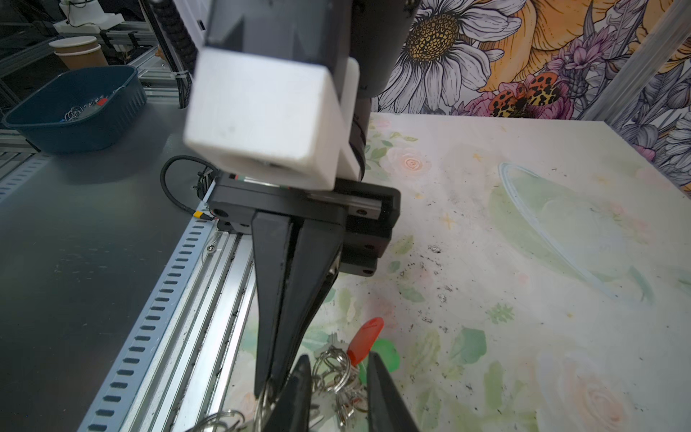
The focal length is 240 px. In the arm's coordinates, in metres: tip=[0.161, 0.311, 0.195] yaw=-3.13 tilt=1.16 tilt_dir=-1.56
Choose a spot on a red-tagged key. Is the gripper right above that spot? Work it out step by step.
Red-tagged key: pixel (361, 344)
Where the gripper would land: (334, 412)
Offset right in the picture ≈ 0.021 m
Offset up in the picture ≈ 0.036 m
Picture right, in the arm's axes = (cos(yaw), sin(yaw)) = (cos(-3.13), sin(-3.13)) = (-1.000, -0.012)
Picture up, in the arm's axes = (-sin(yaw), cos(yaw)) = (0.012, -1.000)
Move = offset right · picture right + offset up · picture up = 0.021 · (-1.000, -0.012) + 0.036 · (0.012, -1.000) = (-0.021, -0.036) m
New position = tip + move = (0.161, 0.311) + (-0.021, -0.036) = (0.140, 0.275) m
Length of the move = √((-0.021)² + (-0.036)²) = 0.042 m
Lined up (within 0.02 m)? 0.042 ≥ 0.02, so no
